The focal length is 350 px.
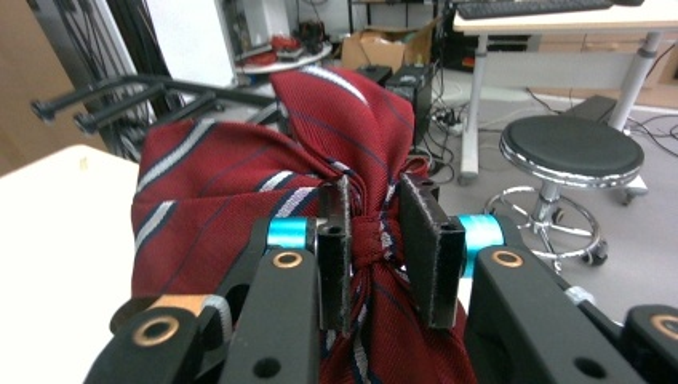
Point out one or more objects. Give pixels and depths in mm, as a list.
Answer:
- round black padded stool (571, 152): 843 mm

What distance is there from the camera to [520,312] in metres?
0.055

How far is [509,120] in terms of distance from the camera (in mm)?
1920

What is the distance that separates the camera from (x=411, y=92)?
1.547 metres

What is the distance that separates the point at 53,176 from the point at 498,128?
188.7cm

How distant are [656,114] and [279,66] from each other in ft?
7.753

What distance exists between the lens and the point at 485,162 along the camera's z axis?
5.329 ft

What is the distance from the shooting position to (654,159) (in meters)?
1.526

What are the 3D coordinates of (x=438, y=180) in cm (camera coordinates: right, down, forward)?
(44.4, -5.1, 153.7)

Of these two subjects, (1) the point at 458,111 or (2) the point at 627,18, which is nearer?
(2) the point at 627,18

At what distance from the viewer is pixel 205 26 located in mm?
2127

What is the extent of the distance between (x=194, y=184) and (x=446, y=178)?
4.949 ft

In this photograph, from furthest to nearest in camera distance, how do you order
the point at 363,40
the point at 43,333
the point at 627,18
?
the point at 363,40 → the point at 627,18 → the point at 43,333

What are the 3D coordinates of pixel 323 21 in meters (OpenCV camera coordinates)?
(-0.131, -1.512, 3.082)

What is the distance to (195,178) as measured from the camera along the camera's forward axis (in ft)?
0.417

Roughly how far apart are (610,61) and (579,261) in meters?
0.871

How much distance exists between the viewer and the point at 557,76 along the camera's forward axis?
1.487 metres

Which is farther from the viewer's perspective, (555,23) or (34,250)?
(555,23)
